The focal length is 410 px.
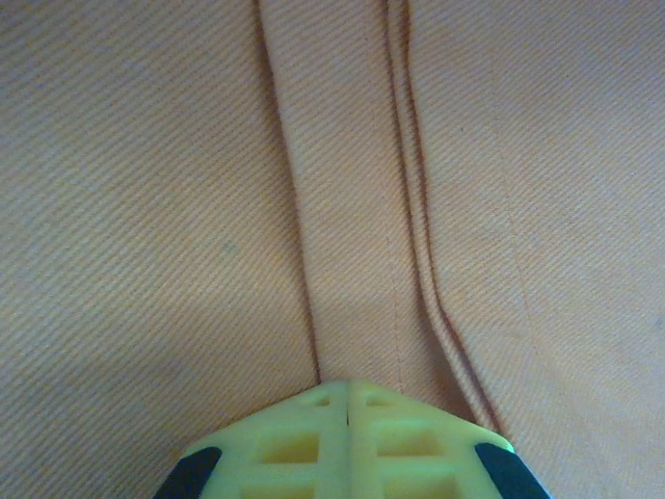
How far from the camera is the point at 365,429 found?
0.221 ft

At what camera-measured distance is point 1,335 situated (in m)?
0.072

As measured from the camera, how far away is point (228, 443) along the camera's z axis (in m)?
0.064

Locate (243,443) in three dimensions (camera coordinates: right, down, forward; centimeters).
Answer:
(-1.5, 3.1, 6.5)

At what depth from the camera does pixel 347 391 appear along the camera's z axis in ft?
0.269

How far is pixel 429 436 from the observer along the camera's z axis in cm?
6.9

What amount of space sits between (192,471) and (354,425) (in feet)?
0.086

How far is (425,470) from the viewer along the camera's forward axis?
0.188 ft

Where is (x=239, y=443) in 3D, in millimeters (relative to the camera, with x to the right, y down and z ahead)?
(-16, 31, 65)

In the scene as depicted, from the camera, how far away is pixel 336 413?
7.3 cm

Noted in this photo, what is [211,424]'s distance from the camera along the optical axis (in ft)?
0.284

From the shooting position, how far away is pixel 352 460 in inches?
2.33

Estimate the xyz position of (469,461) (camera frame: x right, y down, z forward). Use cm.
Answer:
(1.9, 3.0, 5.8)
